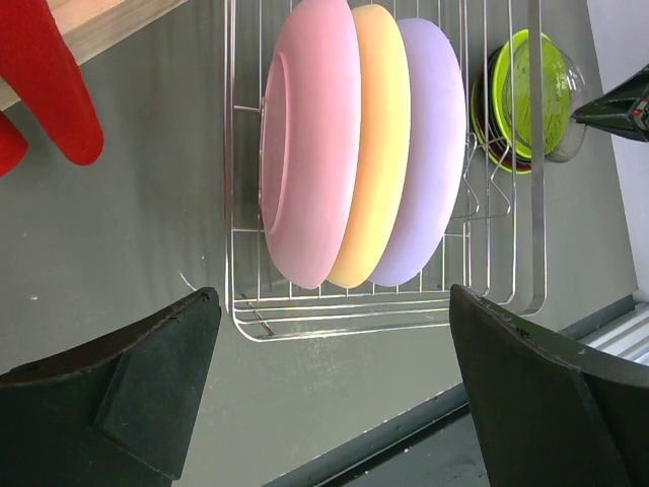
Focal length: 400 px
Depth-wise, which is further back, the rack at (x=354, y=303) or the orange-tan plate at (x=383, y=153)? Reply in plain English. Farther: the rack
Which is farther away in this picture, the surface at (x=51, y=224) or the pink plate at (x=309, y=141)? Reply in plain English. The surface at (x=51, y=224), I'd say.
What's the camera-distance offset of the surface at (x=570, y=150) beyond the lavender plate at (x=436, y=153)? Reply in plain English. 33.2cm, approximately.
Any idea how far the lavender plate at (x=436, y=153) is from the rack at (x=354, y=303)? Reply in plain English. I'd say 23.5cm.
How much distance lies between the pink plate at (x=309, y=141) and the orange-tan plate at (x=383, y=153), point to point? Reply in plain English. They're about 3.9cm apart.
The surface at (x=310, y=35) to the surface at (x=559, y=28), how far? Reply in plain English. Roughly 55.4cm.
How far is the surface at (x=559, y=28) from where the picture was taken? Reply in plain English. Roughly 58.2cm.
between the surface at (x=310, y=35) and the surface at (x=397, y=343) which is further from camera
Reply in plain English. The surface at (x=397, y=343), it's more distant.
